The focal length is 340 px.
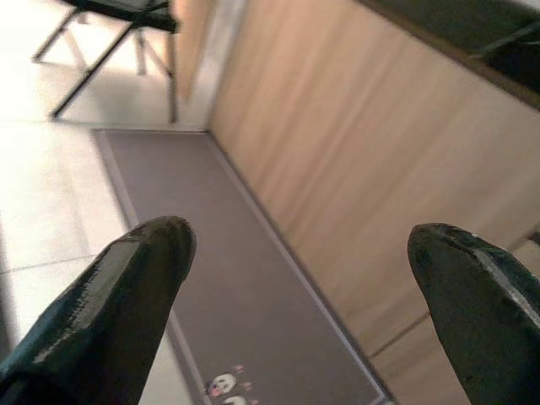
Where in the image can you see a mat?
(228, 296)

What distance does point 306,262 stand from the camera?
1.138 m

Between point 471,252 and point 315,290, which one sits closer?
point 471,252

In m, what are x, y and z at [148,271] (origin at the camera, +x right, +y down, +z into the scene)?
(-0.027, 0.016, 0.075)

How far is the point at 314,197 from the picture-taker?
3.506ft

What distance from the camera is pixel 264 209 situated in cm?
121.9

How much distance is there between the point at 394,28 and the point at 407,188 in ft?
1.250

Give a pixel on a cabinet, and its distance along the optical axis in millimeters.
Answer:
(364, 178), 911 millimeters

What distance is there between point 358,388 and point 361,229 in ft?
1.330

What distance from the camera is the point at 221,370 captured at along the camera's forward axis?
789 millimetres

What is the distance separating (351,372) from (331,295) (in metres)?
0.240

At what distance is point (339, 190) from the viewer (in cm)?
98.4

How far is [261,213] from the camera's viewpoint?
1178 millimetres

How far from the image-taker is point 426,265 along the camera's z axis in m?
0.092

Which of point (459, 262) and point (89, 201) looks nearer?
point (459, 262)

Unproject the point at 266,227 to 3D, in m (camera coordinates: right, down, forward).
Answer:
(-0.013, 0.096, 1.137)

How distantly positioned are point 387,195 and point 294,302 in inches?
15.54

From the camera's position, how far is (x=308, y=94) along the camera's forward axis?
1.018 m
